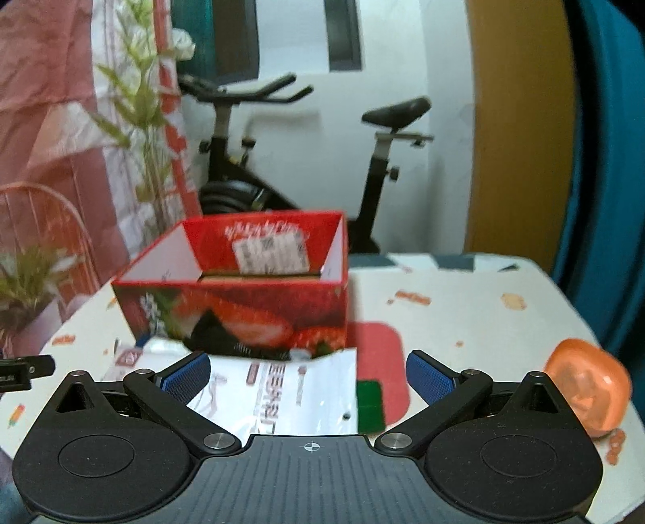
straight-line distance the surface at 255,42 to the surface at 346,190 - 86.4 centimeters
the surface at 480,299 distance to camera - 44.3 centimeters
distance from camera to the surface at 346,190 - 125.4 centimeters
